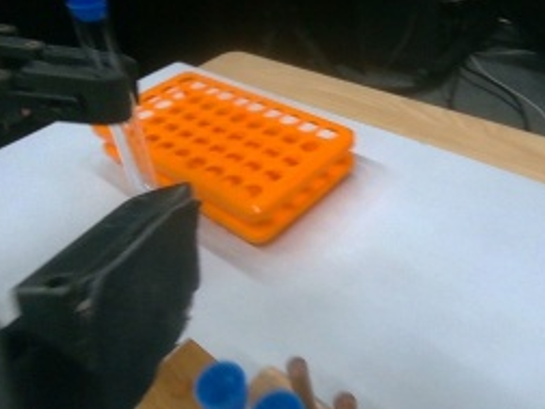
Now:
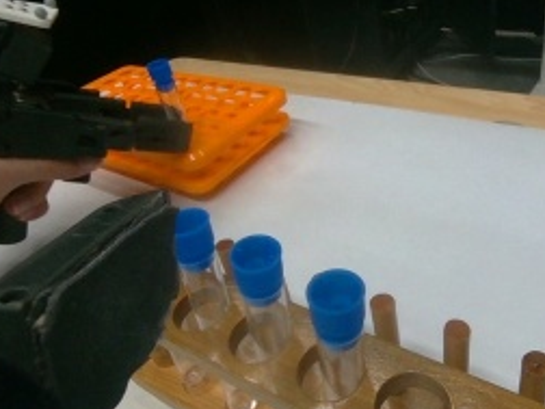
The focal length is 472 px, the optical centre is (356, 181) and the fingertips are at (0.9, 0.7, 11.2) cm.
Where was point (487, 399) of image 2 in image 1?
out of view
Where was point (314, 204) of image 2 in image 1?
[377, 272]
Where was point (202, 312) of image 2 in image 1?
out of view
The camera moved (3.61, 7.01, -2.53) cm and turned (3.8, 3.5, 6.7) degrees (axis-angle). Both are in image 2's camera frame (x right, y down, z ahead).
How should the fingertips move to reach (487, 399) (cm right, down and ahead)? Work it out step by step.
In image 1: out of view, so can't triangulate
Depth ≈ 13.9 cm
Right of the camera = (x - centre x) × depth / focal length = (487 - 356) × 13.9 / 472 = 3.9 cm
Down from the camera = (y - centre y) × depth / focal length = (399 - 181) × 13.9 / 472 = 6.4 cm
From the fingertips = (right, down, depth) - fingertips = (3.9, 6.4, 13.9) - (0.9, 0.7, 11.2) = (3.0, 5.7, 2.7) cm
Between the fingers? no
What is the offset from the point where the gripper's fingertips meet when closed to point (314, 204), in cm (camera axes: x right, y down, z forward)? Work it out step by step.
In image 1: (377, 272)
Lens distortion: small
Without the rotation = (377, 272) rotated by (-3.8, -3.5, -6.7) degrees = (361, 303)
Disparity in y = 303 - 204 = 99 px
Pixels from centre = 303 - 181 = 122 px
Depth = (focal length × move down - pixels from centre × move ahead) / disparity = (472 × 7.01 - 122 × (-2.53)) / 99 = (3308.72 - (-308.66)) / 99 = 3617.38 / 99 = 36.5 cm
Right of the camera = (x - centre x) × depth / focal length = (314 - 356) × 36.5 / 472 = -3.2 cm
Down from the camera = (y - centre y) × depth / focal length = (204 - 181) × 36.5 / 472 = 1.8 cm
From the fingertips = (right, down, depth) - fingertips = (-3.2, 1.8, 36.5) - (0.9, 0.7, 11.2) = (-4.1, 1.1, 25.3) cm
Between the fingers? no
